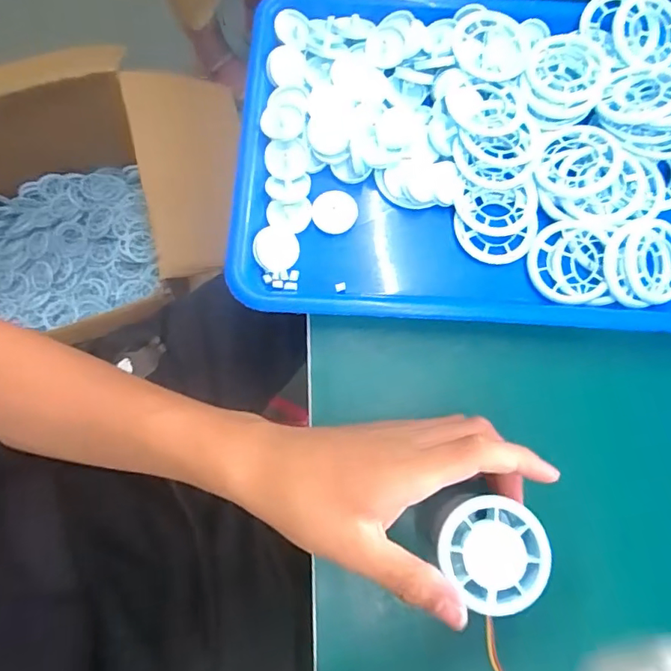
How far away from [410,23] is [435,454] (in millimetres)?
312

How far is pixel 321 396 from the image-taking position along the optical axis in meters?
0.377

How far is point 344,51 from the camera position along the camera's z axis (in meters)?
0.369

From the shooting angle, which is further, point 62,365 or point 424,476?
point 62,365

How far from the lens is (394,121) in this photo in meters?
0.360

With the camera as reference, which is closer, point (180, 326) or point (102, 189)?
point (180, 326)

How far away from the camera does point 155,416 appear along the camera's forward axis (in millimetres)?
307

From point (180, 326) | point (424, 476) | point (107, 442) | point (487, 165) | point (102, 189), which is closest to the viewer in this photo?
point (424, 476)

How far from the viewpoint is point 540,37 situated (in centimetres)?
37.1

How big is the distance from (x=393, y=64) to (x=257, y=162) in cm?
12.8

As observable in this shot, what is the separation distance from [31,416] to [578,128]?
1.325ft

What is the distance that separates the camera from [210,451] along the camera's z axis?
28.9 cm

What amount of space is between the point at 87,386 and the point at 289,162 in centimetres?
19.8

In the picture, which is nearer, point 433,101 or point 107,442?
point 107,442

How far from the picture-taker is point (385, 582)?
0.262 meters

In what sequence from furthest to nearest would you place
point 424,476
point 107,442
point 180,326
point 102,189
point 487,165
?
point 102,189, point 180,326, point 487,165, point 107,442, point 424,476

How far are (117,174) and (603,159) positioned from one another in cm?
91.9

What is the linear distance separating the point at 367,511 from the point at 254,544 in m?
0.279

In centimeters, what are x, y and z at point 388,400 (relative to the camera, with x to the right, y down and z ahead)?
(3.9, 4.7, 38.1)

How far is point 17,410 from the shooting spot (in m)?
0.319

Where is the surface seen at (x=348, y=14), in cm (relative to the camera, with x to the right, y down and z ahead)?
(1.0, -24.6, 37.9)

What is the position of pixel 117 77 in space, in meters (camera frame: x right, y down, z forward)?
(-0.313, -0.372, 0.733)

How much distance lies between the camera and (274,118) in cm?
35.7
